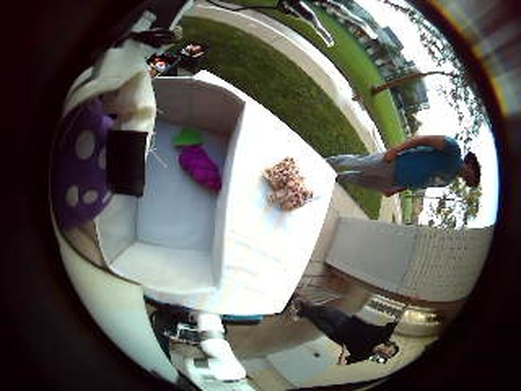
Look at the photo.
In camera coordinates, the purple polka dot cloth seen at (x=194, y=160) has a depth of 23 centimetres.
